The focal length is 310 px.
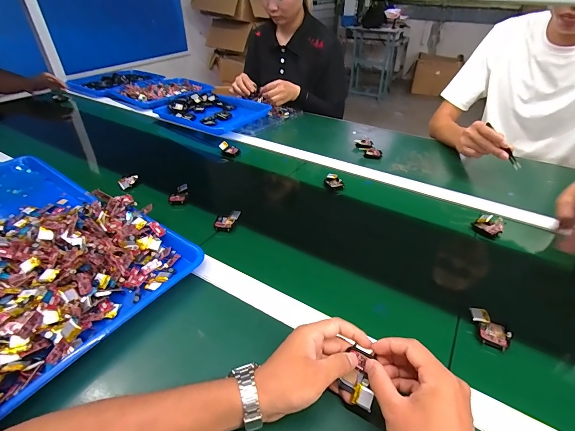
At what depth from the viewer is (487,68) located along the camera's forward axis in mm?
839

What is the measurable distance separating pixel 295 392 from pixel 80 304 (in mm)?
296

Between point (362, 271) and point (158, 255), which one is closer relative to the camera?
point (158, 255)

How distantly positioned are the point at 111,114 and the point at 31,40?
1.382 ft

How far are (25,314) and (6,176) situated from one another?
1.577 feet

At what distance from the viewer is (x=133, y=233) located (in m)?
0.50

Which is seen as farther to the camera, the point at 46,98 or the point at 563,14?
the point at 46,98

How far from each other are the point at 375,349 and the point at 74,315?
359 millimetres

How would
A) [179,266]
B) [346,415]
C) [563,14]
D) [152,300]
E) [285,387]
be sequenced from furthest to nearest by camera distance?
[563,14]
[179,266]
[152,300]
[346,415]
[285,387]

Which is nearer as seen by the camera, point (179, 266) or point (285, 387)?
point (285, 387)

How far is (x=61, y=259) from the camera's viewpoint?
419mm

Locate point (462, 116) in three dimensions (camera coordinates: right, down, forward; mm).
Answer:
(544, -308, 968)

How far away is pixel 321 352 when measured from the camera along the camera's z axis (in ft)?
1.13

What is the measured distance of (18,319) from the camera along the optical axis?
361 millimetres

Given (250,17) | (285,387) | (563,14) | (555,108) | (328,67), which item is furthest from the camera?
(250,17)

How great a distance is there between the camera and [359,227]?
0.83m

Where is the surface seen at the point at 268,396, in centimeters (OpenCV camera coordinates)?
(-1.7, 16.7, 28.9)

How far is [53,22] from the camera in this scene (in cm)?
145.7

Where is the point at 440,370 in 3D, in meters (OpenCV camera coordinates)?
(0.133, 0.135, 0.272)

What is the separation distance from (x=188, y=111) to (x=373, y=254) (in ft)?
2.33

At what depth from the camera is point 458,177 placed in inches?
32.05

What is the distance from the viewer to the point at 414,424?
256mm

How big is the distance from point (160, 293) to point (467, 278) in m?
0.96
